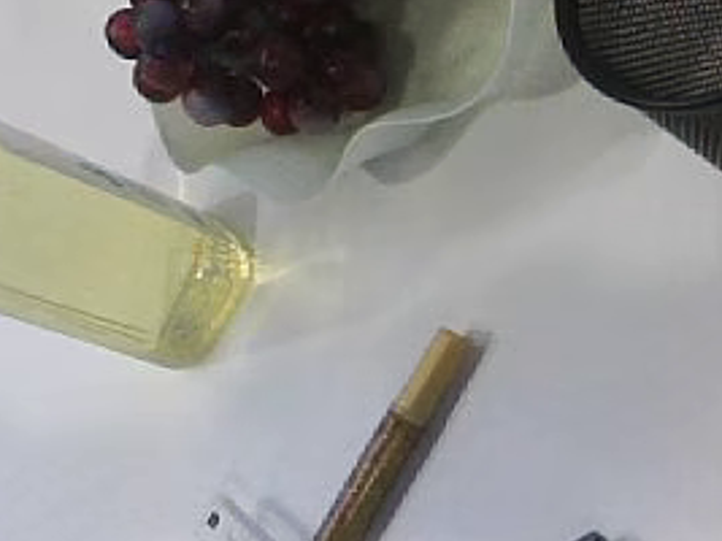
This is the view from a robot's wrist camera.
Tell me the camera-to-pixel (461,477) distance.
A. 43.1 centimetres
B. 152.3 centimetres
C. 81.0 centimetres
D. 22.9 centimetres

A

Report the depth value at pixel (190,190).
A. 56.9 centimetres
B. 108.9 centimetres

A

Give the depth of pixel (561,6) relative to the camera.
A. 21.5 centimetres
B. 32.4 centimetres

B

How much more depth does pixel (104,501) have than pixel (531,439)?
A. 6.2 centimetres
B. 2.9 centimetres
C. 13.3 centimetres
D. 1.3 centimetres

C

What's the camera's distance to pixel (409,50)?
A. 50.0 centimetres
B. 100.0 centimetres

A

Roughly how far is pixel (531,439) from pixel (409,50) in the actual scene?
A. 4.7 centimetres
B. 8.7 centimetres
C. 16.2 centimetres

C

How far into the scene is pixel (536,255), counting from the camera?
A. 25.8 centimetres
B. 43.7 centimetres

B

